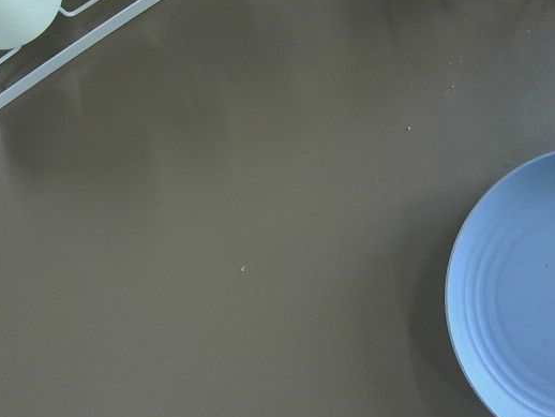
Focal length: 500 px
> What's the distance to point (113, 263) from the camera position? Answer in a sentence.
The depth is 39.5 centimetres.
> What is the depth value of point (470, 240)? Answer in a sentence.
The depth is 36.6 centimetres.
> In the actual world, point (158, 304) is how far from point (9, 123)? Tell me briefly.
Around 19.6 centimetres, point to point.
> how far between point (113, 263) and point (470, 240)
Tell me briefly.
~27.6 centimetres
